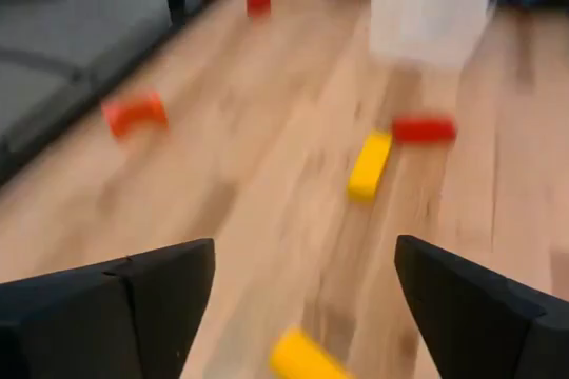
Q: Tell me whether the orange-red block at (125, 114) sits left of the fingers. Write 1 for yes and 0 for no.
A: 1
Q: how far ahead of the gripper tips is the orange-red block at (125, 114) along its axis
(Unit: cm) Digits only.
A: 28.9
